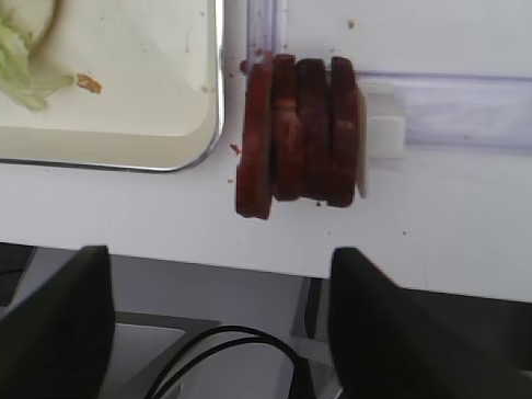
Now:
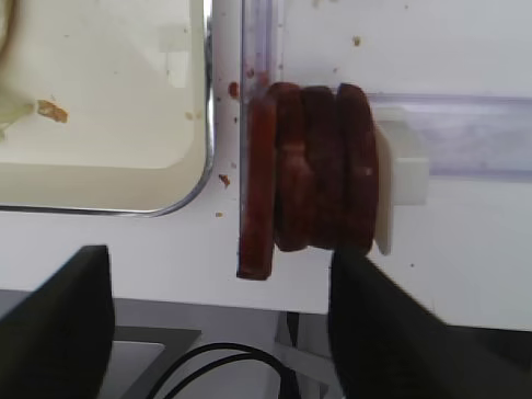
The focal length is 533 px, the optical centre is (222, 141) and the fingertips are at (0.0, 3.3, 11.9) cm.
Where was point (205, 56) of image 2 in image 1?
[218, 36]
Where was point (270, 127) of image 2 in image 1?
[267, 86]
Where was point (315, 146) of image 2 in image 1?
[305, 103]
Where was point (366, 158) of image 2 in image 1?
[347, 114]
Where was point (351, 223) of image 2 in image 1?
[336, 169]
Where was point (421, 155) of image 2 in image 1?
[399, 115]
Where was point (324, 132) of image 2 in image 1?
[314, 92]
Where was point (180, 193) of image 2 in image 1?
[194, 153]
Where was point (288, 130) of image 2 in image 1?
[282, 89]
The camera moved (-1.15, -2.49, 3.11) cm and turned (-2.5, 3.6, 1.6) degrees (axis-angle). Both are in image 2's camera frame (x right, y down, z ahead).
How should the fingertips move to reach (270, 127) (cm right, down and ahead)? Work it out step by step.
In image 1: (267, 86)
Lens distortion: small
With the camera's turn undone = (267, 86) rotated by (2.5, -3.6, -1.6) degrees = (232, 62)
Shift in y = 62 − 127 = -65 px
Pixels from centre = 62 − 141 = -79 px
Depth = (focal length × move down − pixels from centre × move ahead) ÷ shift = (533 × (-2.49) − (-79) × 3.11) ÷ (-65) = (-1327.17 − (-245.69)) ÷ (-65) = -1081.48 ÷ (-65) = 16.6 cm
Right of the camera = (x − centre x) × depth ÷ focal length = (270 − 222) × 16.6 ÷ 533 = 1.5 cm
Down from the camera = (y − centre y) × depth ÷ focal length = (127 − 141) × 16.6 ÷ 533 = -0.4 cm
Offset = (right, down, depth) − fingertips = (1.5, -0.4, 16.6) − (0.0, 3.3, 11.9) = (1.5, -3.7, 4.7) cm
If I closed now, would that point be between the fingertips? no
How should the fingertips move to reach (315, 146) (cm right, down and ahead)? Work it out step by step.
In image 1: (305, 103)
Lens distortion: small
With the camera's turn undone = (305, 103) rotated by (2.5, -3.6, -1.6) degrees = (270, 78)
Shift in y = 78 − 146 = -68 px
Pixels from centre = 78 − 141 = -63 px
Depth = (focal length × move down − pixels from centre × move ahead) ÷ shift = (533 × (-2.49) − (-63) × 3.11) ÷ (-68) = (-1327.17 − (-195.93)) ÷ (-68) = -1131.24 ÷ (-68) = 16.6 cm
Right of the camera = (x − centre x) × depth ÷ focal length = (315 − 222) × 16.6 ÷ 533 = 2.9 cm
Down from the camera = (y − centre y) × depth ÷ focal length = (146 − 141) × 16.6 ÷ 533 = 0.2 cm
Offset = (right, down, depth) − fingertips = (2.9, 0.2, 16.6) − (0.0, 3.3, 11.9) = (2.9, -3.1, 4.7) cm
If I closed now, would that point be between the fingertips? no
